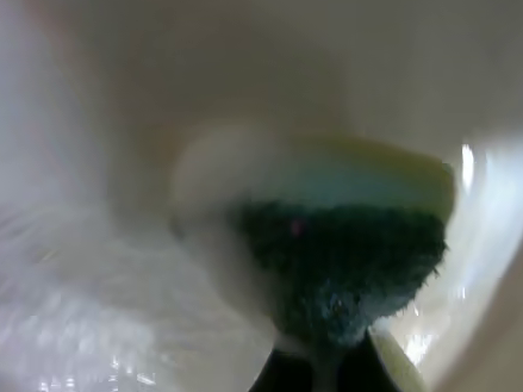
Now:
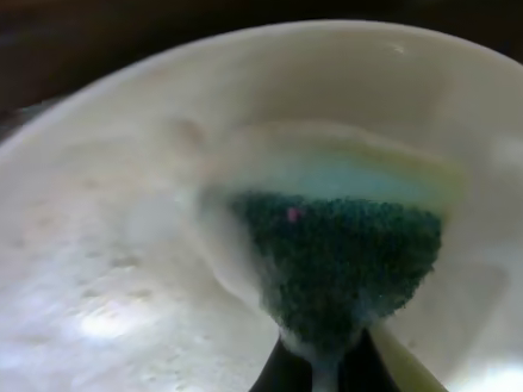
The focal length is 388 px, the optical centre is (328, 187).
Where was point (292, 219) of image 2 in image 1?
moved
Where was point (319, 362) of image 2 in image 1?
on the gripper
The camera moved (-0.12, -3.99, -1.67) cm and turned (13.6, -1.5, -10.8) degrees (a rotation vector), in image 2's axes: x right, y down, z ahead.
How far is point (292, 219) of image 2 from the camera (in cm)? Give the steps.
In image 1: it moved, so can't triangulate
Depth ≈ 9.1 cm
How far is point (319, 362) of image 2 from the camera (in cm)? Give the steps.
In image 1: it moves with the camera, so can't triangulate
Depth ≈ 6.6 cm
